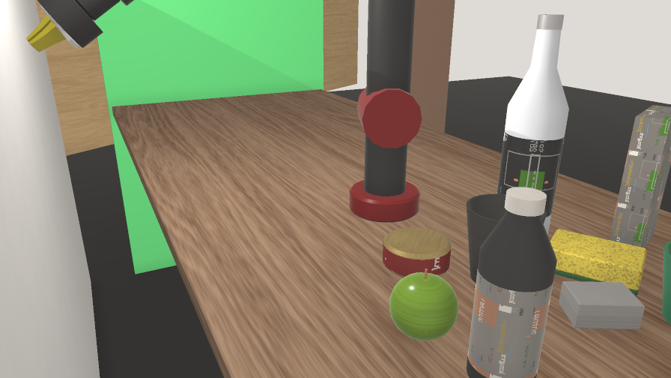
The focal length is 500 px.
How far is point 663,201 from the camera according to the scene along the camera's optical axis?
2452mm

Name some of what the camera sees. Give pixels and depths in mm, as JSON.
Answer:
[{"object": "box", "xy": [643, 178], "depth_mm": 627}, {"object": "bottle", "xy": [512, 291], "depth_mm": 394}, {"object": "sponge", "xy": [597, 259], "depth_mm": 589}]

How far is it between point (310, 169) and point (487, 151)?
412mm

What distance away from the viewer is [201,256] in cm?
66.4

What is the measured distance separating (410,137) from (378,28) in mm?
158

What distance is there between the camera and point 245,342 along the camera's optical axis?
1.636 feet

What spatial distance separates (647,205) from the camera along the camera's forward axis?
63.2 cm

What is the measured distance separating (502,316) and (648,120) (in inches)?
14.45

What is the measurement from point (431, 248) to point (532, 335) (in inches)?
8.35

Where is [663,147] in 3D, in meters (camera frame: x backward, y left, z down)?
(-0.603, -0.395, -0.050)

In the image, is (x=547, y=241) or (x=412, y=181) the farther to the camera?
(x=412, y=181)

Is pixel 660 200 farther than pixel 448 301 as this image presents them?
Yes

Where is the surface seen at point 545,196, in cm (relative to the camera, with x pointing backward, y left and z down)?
(-39.0, -16.4, 0.6)

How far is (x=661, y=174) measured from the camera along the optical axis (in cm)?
64.2

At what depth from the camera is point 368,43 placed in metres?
0.72

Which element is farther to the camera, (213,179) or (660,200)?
(213,179)

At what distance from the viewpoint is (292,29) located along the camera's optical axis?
177.4cm

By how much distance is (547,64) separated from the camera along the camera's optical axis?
631 mm
